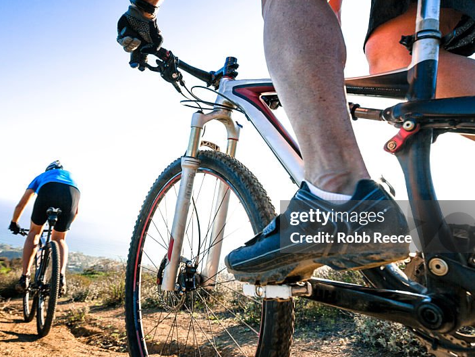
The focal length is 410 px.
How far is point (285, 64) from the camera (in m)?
0.642
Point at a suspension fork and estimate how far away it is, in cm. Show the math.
Pixel: (185, 200)
Opposite edges: (173, 290), (216, 107)
Span in pixels = sqrt((216 - 173)^2 + (290 - 107)^2) = 188 px
Real span: about 48.0 cm
Distance from the camera = focal length * real span / span in pixels = 410 * 48.0 / 188 = 104.7 cm
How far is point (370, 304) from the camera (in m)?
0.617
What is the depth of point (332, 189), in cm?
59.8
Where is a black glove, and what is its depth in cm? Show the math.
Pixel: (137, 32)
Opposite edges: (121, 15), (156, 50)
Span in pixels = sqrt((156 - 121)^2 + (50 - 15)^2) = 49 px
Real span: about 12.1 cm
Distance from the camera = focal length * real span / span in pixels = 410 * 12.1 / 49 = 101.2 cm
